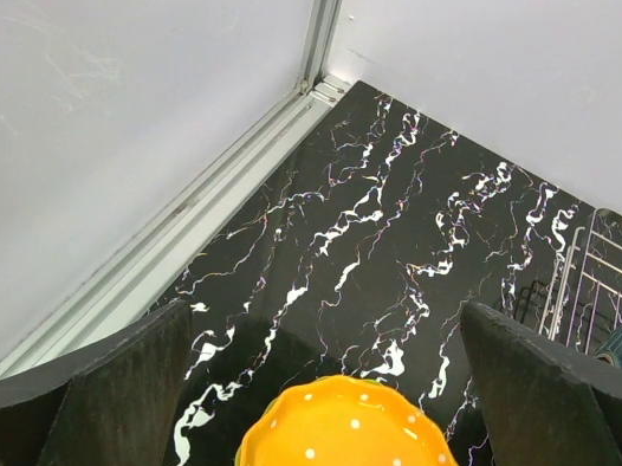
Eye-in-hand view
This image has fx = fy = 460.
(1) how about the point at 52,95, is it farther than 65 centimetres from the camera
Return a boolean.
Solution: false
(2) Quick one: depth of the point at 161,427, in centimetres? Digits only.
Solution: 12.0
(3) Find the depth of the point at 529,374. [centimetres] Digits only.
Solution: 9.6
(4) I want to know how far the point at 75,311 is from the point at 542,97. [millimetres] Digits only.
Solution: 634
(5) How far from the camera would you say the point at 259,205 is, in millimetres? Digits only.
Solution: 560
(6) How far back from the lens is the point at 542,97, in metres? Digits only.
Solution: 0.627
